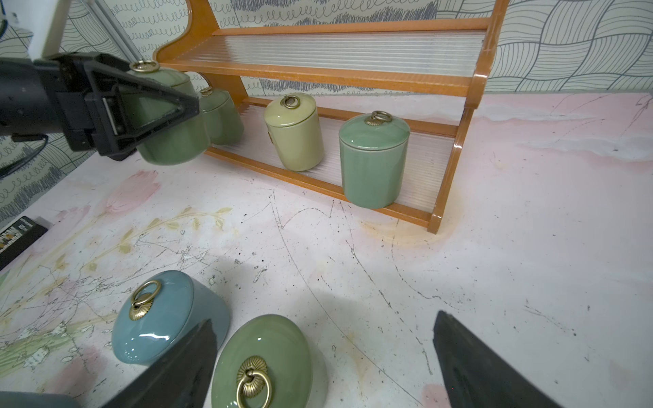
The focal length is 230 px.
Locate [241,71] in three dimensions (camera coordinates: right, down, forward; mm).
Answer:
(-109, -159, 305)

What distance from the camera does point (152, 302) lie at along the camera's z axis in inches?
7.91

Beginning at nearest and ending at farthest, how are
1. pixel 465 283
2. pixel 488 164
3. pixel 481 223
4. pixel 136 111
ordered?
pixel 136 111, pixel 465 283, pixel 481 223, pixel 488 164

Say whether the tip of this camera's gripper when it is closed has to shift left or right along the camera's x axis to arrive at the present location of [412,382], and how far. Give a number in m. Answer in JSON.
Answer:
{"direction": "right", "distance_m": 0.080}

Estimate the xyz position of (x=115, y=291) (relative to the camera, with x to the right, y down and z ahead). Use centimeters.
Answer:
(-29.3, 12.1, 32.3)

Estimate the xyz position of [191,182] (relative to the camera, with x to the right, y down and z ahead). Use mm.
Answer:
(-252, -31, 438)

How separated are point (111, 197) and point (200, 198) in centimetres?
21.2

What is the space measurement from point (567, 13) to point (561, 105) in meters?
0.127

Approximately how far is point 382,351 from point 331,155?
0.278 metres

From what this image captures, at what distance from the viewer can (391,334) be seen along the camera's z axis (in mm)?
232

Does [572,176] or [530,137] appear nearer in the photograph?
[572,176]

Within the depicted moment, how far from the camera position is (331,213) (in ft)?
1.099

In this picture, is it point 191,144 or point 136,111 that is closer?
point 136,111

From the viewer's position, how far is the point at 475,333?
219 millimetres

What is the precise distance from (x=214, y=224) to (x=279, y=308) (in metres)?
0.177

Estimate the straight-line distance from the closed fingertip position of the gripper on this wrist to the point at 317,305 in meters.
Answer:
0.178

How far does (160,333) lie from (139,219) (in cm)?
29.4

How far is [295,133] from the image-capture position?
1.057ft

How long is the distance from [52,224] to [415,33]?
696 millimetres

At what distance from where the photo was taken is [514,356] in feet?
0.671

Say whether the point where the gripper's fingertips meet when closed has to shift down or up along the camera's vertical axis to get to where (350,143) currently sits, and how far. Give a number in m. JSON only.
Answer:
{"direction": "up", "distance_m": 0.107}

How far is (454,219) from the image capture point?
293mm

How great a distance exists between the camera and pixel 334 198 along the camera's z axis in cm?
35.1

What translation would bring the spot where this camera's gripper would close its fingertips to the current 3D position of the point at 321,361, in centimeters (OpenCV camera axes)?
(-0.2, 10.0, 13.4)

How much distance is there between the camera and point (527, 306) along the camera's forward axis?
0.738 feet

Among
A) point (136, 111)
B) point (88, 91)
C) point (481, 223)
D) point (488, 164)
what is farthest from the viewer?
point (488, 164)

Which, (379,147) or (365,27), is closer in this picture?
(379,147)
